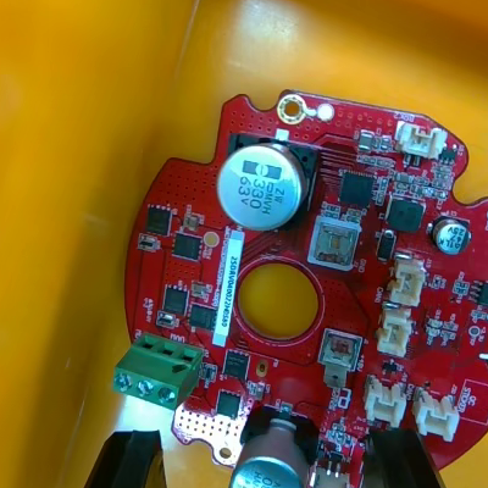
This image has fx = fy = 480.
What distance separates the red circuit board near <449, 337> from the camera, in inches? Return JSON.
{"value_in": 4.0}
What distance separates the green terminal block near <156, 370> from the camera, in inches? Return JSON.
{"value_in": 4.2}
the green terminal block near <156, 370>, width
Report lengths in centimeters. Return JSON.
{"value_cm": 1.8}
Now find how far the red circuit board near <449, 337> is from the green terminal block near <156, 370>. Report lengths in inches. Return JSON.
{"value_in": 2.5}
